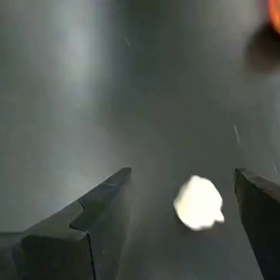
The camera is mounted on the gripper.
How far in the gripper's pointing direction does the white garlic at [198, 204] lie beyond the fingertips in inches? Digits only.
2.4
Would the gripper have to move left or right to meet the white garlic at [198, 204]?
right
